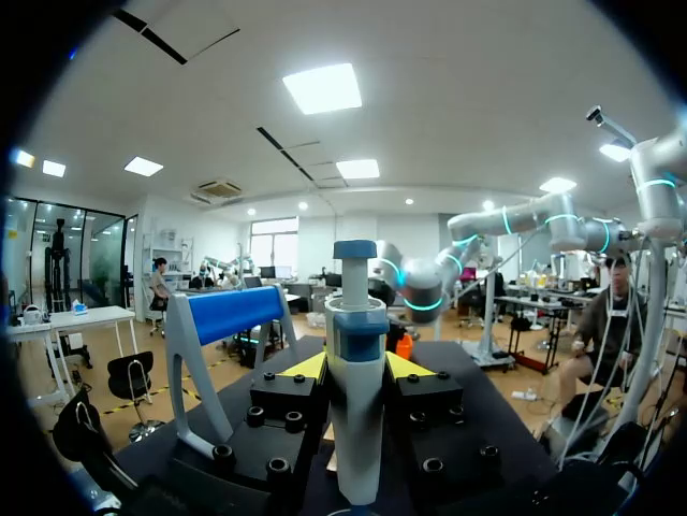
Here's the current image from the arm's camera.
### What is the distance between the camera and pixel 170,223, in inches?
I'd say 139.9 in.

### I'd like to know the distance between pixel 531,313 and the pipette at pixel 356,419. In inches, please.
Best guess: 206.1 in.

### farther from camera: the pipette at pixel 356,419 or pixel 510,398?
Pixel 510,398 is the more distant one.

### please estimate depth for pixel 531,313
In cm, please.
Around 366.6 cm.

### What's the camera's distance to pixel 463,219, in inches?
The depth is 30.1 in.

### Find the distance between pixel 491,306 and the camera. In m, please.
Looks like 2.292 m.

